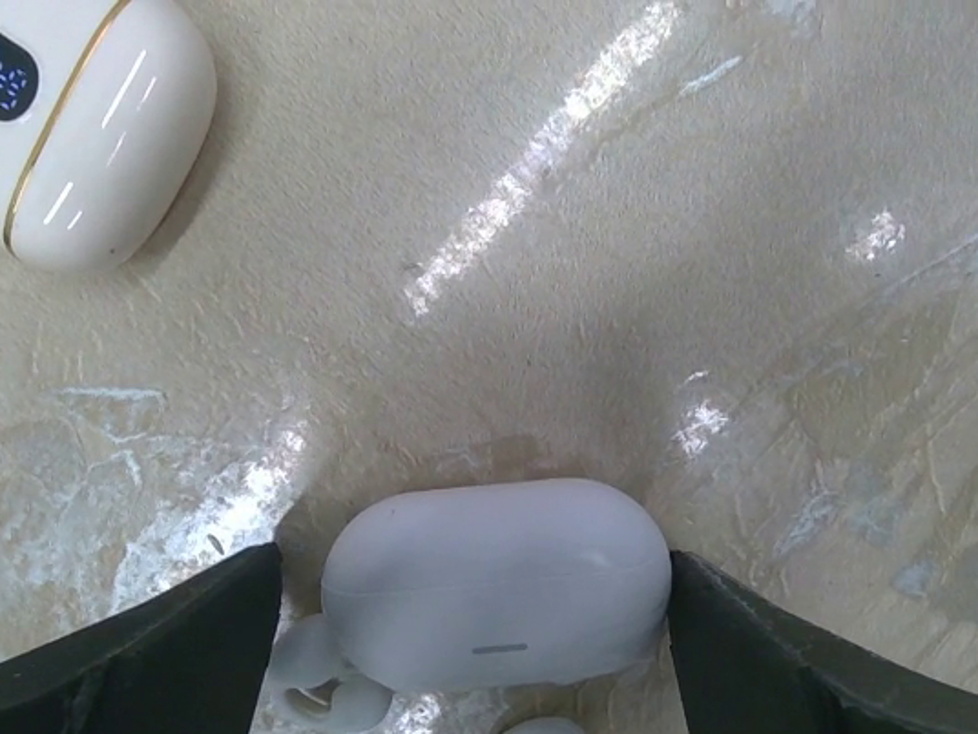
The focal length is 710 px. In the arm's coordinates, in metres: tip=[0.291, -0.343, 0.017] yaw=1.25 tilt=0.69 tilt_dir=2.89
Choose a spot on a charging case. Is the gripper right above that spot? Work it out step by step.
Charging case: at (62, 110)
Spot straight below the gripper: (470, 561)
Gap right in the picture: about -0.065 m
Gap up in the picture: about 0.082 m
Picture right, in the arm's axes = (cos(yaw), sin(yaw)) = (cos(1.25), sin(1.25)) = (0.315, 0.949)
Picture up, in the arm's axes = (-sin(yaw), cos(yaw)) = (-0.949, 0.315)
Move = gap right * picture right + gap up * picture up = -0.065 * (0.315, 0.949) + 0.082 * (-0.949, 0.315) = (-0.098, -0.036) m
Target = tip + move = (0.291, -0.343) + (-0.098, -0.036) = (0.193, -0.379) m
Length of the move = sqrt((-0.098)^2 + (-0.036)^2) = 0.104 m
Lined up (within 0.02 m)? 0.104 >= 0.02, so no
